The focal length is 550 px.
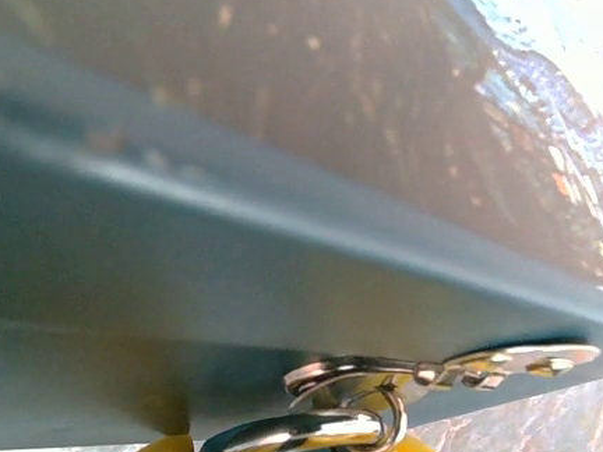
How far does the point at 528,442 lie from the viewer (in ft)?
1.23

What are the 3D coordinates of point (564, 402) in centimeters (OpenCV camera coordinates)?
(19.6, 13.2, 41.2)

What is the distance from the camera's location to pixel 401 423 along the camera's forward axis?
72 millimetres

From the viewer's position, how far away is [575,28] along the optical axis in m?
0.34

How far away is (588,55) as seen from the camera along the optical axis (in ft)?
1.17

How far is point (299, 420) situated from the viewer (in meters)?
0.07

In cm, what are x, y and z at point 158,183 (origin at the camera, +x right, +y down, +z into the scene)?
(-0.9, -0.3, 3.3)

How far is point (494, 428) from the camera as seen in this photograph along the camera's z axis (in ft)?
1.10

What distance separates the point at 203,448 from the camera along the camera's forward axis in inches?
2.82

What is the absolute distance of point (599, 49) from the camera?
37.2cm

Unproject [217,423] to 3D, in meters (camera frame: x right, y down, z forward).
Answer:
(-0.013, 0.031, 0.084)

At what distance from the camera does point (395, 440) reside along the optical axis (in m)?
0.07
